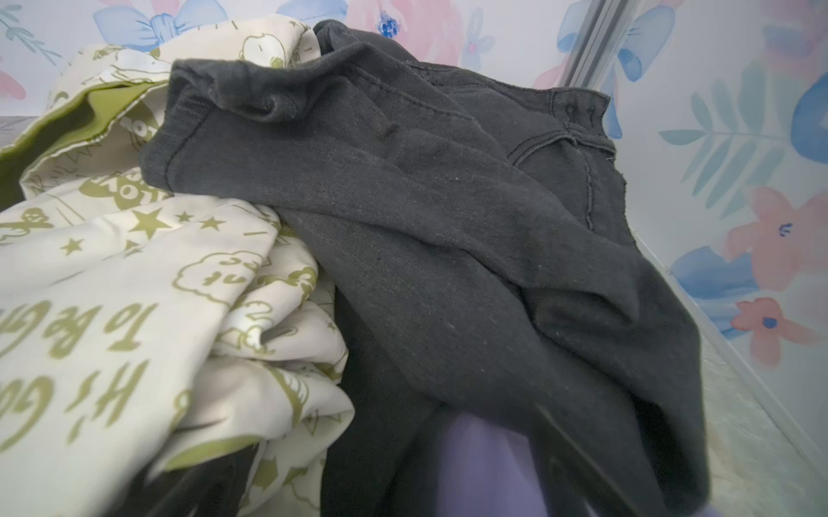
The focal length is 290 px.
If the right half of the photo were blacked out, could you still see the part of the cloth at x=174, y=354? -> yes
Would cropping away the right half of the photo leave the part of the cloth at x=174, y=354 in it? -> yes
